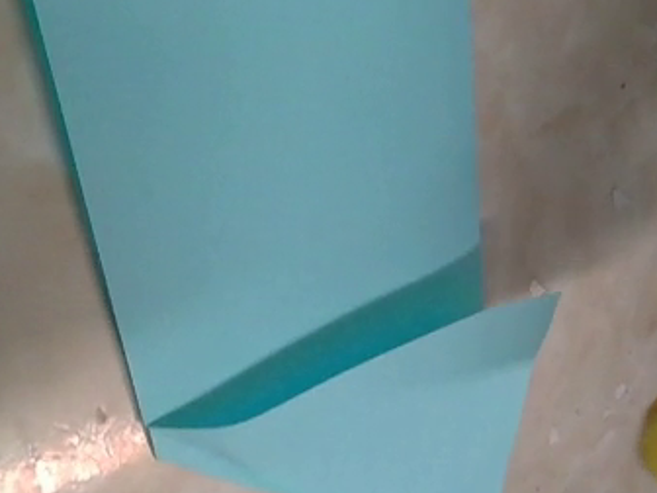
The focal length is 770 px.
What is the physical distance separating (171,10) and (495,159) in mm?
100

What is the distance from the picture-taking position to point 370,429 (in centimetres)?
17.6

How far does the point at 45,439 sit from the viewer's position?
0.383 feet

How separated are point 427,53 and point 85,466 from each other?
11.1cm

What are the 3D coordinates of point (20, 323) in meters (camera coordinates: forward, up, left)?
(0.112, -0.011, 0.046)

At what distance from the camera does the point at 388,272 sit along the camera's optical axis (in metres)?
0.173

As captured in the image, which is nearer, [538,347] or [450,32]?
[450,32]

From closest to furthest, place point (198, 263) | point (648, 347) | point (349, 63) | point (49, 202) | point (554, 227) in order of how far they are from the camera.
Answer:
point (49, 202)
point (198, 263)
point (349, 63)
point (554, 227)
point (648, 347)

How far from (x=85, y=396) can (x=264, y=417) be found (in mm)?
41

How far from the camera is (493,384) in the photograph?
0.213 m

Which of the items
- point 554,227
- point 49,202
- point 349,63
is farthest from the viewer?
point 554,227

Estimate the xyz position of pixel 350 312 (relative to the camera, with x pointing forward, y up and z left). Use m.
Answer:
(0.165, -0.014, -0.005)

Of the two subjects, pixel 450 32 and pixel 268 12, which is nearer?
pixel 268 12

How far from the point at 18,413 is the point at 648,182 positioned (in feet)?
0.732

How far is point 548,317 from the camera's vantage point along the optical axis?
23.0 cm

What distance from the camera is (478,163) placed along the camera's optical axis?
19.2 cm

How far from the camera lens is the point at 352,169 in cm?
16.0

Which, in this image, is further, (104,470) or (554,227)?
(554,227)

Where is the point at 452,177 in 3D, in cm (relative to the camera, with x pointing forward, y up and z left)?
(18.5, 1.6, -2.9)

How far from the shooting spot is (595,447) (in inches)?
10.58

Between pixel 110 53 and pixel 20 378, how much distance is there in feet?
0.167

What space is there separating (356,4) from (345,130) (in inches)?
0.94

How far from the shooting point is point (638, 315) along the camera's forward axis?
0.278 meters
